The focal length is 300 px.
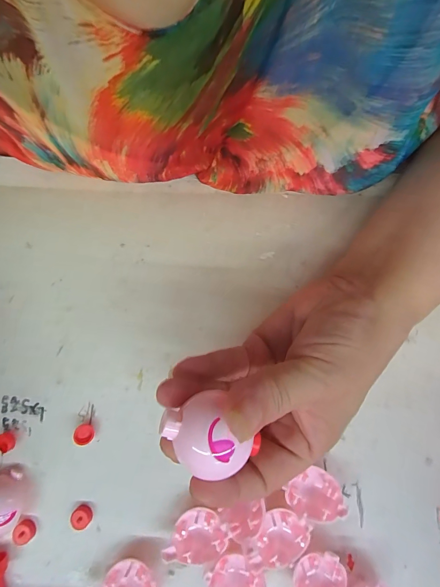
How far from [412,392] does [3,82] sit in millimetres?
319

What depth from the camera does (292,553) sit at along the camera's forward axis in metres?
0.184

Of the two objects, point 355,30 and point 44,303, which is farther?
point 44,303

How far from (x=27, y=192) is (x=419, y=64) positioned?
0.264 meters

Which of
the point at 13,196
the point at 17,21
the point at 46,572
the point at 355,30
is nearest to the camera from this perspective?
the point at 355,30

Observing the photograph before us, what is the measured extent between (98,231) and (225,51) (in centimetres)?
14.6

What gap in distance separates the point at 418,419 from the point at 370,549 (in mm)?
86

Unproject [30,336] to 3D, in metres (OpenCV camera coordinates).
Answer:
(-0.136, 0.030, 0.218)

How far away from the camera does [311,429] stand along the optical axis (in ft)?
0.478

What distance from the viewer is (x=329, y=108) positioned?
160 mm

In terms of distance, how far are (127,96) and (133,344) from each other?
6.17 inches

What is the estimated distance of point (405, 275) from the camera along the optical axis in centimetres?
15.7

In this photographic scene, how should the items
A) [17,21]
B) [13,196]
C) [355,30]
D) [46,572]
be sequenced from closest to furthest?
[355,30] → [17,21] → [46,572] → [13,196]

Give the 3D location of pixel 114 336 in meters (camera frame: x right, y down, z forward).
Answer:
(-0.075, 0.030, 0.217)

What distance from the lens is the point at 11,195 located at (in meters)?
0.242

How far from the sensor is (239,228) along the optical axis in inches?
9.11

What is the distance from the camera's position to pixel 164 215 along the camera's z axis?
0.235 meters

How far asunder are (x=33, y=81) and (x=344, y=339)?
8.77 inches

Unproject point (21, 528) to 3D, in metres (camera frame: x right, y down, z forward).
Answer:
(-0.124, 0.147, 0.190)

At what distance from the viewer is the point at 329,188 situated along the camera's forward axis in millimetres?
206

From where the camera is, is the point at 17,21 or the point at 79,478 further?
the point at 79,478

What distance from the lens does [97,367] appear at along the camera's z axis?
213 millimetres
